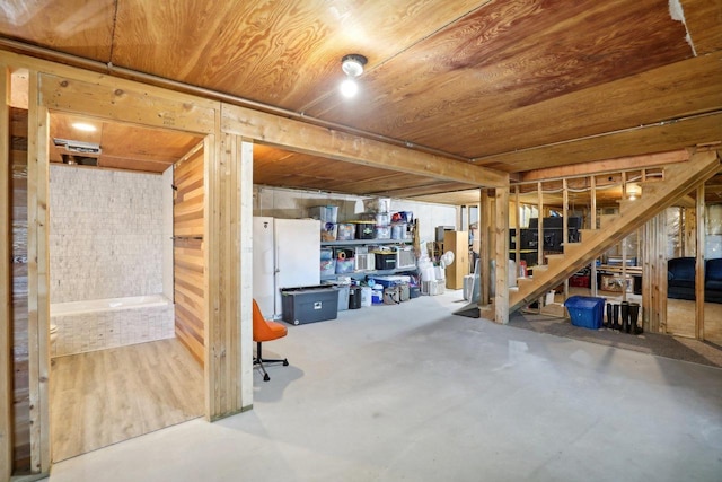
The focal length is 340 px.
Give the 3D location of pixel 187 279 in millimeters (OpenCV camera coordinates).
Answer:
(-1937, 429, 3795)

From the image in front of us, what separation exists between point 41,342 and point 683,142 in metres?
5.85

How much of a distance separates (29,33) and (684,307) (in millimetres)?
9223

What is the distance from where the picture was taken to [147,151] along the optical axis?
3682 millimetres

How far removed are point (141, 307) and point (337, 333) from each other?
254 centimetres

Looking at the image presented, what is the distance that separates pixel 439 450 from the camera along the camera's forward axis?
2.13 m

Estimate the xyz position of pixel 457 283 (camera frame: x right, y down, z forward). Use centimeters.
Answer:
(242, 108, 852)

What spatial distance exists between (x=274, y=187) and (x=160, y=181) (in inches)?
73.5

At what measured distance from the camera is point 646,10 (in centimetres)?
152

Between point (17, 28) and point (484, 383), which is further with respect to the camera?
point (484, 383)

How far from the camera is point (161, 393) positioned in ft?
9.64

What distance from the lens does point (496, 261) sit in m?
5.34

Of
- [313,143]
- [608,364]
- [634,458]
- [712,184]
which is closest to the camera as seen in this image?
[634,458]

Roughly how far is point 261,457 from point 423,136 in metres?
3.03

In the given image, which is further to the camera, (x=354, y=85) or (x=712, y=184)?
(x=712, y=184)

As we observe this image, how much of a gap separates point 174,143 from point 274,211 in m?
2.98

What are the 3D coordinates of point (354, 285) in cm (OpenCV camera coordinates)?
(-12, 86, 664)

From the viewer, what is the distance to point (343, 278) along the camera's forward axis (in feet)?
21.3

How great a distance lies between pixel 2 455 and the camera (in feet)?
5.95

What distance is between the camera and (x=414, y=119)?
293 centimetres

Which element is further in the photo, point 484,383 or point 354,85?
point 484,383

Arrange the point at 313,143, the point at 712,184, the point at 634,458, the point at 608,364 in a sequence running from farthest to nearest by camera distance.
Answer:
the point at 712,184
the point at 608,364
the point at 313,143
the point at 634,458

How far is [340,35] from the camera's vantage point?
1.69m
